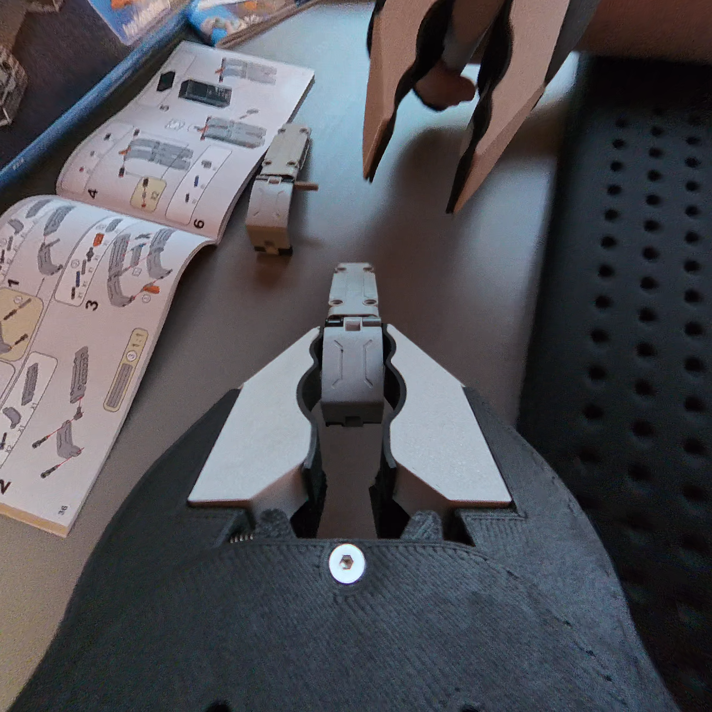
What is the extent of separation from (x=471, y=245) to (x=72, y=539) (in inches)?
10.97

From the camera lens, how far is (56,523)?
147 millimetres

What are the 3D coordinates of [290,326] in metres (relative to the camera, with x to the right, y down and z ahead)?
(-0.040, -0.018, 0.183)

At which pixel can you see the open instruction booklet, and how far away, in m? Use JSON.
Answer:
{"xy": [127, 246], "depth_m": 0.179}

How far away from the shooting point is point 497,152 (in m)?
0.144

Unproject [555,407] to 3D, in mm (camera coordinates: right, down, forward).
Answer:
(101, 26, 151)

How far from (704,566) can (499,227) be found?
202 millimetres

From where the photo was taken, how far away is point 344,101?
0.247 metres

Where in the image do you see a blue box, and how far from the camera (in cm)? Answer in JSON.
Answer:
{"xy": [77, 111], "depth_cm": 19.5}

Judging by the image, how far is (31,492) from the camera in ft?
0.495

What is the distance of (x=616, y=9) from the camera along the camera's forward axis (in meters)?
0.202

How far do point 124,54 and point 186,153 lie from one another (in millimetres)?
72

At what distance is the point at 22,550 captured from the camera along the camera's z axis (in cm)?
14.4

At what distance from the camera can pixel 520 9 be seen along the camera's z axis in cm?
13.0

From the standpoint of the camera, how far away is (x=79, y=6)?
0.611ft

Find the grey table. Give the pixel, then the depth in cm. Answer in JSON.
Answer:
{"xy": [435, 269], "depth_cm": 19.7}

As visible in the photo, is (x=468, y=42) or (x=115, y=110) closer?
(x=468, y=42)

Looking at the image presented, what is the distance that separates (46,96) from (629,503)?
38.8 cm

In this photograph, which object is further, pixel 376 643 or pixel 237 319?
pixel 237 319

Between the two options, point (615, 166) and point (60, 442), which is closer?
point (60, 442)

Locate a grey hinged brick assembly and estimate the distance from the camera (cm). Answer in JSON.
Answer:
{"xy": [352, 346], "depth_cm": 12.0}
